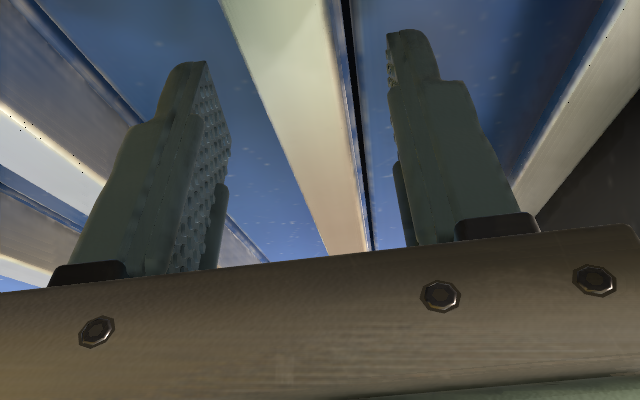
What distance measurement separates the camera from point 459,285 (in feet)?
0.206

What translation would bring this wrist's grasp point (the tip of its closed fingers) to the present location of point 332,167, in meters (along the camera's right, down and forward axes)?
(0.010, 0.019, 0.048)

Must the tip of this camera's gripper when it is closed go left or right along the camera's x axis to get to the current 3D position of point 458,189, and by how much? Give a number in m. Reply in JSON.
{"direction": "right", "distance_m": 0.028}

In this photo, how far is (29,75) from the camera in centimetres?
15.8

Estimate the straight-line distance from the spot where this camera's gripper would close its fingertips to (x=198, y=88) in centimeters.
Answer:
3.2

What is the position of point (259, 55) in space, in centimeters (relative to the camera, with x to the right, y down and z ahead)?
(-1.5, -3.6, 13.1)

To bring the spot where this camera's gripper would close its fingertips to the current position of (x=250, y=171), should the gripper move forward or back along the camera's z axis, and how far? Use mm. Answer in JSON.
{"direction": "forward", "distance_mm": 126}

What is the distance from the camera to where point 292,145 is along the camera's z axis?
0.179 meters

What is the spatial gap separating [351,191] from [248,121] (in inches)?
2.15

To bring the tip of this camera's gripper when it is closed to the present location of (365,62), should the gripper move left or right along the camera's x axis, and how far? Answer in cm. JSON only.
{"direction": "right", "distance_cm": 2.2}

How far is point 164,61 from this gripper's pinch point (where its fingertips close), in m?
0.063

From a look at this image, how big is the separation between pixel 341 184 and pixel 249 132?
0.053 metres

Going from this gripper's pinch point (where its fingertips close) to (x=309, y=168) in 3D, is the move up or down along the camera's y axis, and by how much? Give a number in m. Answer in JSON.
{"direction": "down", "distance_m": 0.020}

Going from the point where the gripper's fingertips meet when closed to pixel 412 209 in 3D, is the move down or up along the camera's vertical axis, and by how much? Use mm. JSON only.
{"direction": "down", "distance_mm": 33}

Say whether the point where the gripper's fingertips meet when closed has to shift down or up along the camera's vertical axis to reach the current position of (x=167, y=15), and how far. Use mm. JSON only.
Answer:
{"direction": "up", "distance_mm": 26}

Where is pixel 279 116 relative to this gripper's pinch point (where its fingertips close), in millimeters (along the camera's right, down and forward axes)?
(-8, 6, 10)

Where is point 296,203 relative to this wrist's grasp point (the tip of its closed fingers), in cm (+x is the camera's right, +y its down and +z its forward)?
(-1.0, 3.4, 17.6)

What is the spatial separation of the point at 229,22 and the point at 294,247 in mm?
309

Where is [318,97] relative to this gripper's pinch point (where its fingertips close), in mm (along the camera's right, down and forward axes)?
(4, 2, 2)

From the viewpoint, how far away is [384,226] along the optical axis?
0.386 metres
